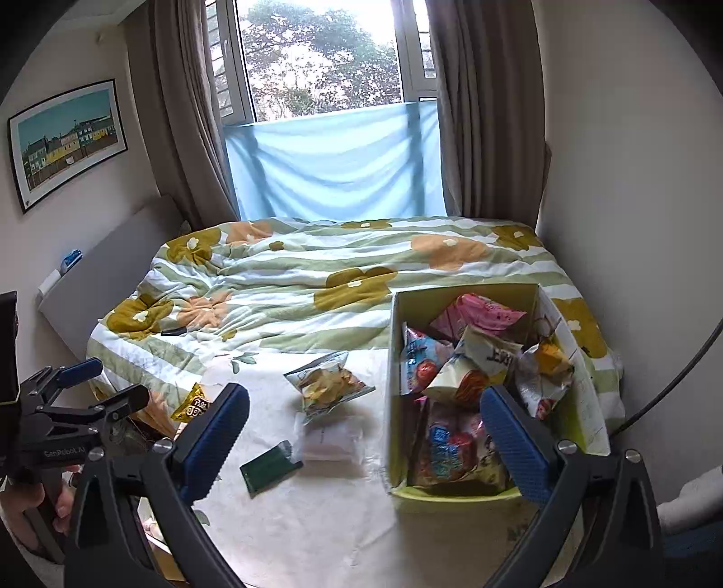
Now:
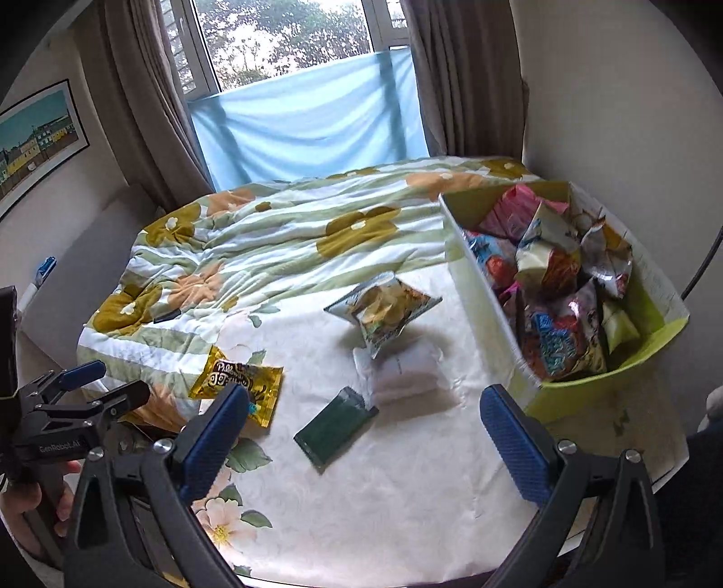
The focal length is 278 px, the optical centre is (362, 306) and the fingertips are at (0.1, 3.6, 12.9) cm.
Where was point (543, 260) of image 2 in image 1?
[457, 380]
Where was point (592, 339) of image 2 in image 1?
[483, 459]
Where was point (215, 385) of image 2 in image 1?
[190, 415]
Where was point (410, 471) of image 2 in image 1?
[312, 516]
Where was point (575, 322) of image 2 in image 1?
[469, 441]
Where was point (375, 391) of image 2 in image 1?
[301, 451]
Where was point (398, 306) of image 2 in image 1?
[332, 390]
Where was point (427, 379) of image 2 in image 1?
[342, 452]
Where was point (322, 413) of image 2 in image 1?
[264, 455]
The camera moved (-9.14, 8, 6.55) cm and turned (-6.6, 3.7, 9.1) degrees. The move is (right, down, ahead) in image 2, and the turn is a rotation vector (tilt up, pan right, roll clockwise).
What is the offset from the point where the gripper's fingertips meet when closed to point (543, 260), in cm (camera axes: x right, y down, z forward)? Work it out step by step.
Same point in image 1: (457, 380)
Lens distortion: too large to triangulate
Depth: about 24.2 cm
Right of the camera: about 18.9 cm
Down from the camera: about -4.8 cm
From the fingertips = (right, down, depth) - fingertips = (18.9, -4.8, 24.2) - (0.1, 3.6, 12.9) = (18.8, -8.4, 11.3) cm
Between the fingers? no
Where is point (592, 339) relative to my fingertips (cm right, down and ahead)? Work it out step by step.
Same point in image 1: (483, 459)
Lens distortion: too large to triangulate
Depth: about 19.9 cm
Right of the camera: about 22.3 cm
Down from the camera: about 3.2 cm
From the fingertips = (right, down, depth) - fingertips = (22.3, 3.2, 19.9) - (0.1, 3.6, 12.9) = (22.2, -0.4, 7.0) cm
Between the fingers? no
